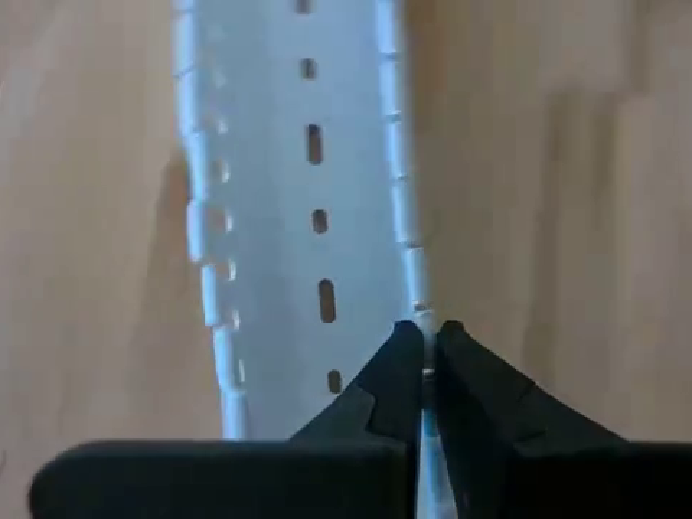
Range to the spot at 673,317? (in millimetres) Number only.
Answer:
177
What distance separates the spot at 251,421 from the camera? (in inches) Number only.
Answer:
5.1
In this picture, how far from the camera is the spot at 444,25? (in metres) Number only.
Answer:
0.188
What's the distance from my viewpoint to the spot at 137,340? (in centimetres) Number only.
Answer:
16.0
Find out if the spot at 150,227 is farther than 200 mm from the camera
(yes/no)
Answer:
no
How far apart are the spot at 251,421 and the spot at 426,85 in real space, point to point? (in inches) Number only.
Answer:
5.4
